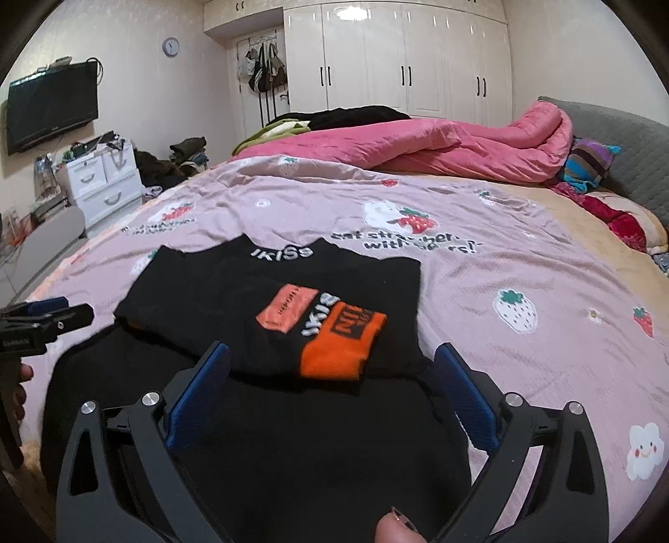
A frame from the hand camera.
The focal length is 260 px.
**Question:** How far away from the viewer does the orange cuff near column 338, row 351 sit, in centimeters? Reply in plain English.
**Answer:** The distance from the camera to the orange cuff near column 338, row 351 is 20.5 centimeters.

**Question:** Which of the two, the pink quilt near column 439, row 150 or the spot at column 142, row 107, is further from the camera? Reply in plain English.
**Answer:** Of the pink quilt near column 439, row 150 and the spot at column 142, row 107, the one sitting further away is the spot at column 142, row 107.

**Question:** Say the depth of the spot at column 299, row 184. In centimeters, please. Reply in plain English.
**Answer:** From where the picture was taken, the spot at column 299, row 184 is about 61.6 centimeters away.

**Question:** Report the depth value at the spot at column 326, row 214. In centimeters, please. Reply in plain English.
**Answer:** The estimated depth of the spot at column 326, row 214 from the camera is 50.1 centimeters.

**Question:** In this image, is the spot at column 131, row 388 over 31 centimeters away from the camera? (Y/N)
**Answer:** N

